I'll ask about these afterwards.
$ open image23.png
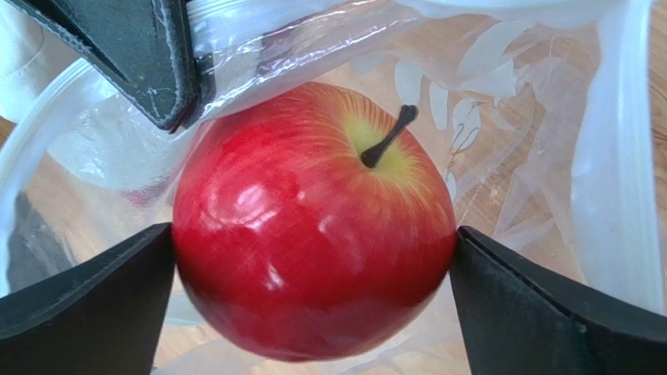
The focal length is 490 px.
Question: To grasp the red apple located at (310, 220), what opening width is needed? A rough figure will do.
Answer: 0.08 m

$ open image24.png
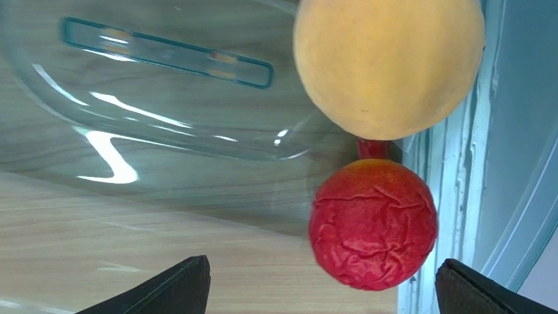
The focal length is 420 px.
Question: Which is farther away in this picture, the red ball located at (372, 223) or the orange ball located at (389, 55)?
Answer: the red ball

